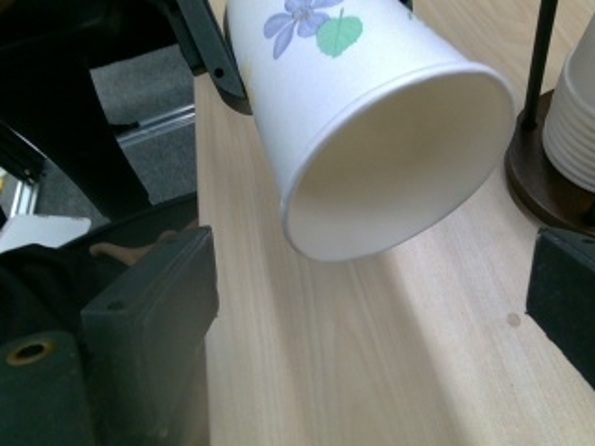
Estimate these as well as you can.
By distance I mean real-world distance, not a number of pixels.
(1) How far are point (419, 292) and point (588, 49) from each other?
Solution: 5.0 inches
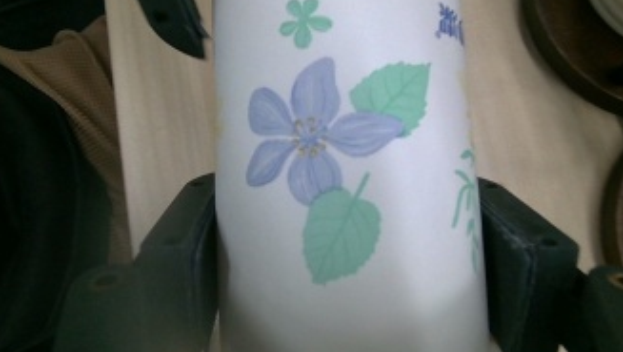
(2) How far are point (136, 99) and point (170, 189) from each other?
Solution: 1.7 inches
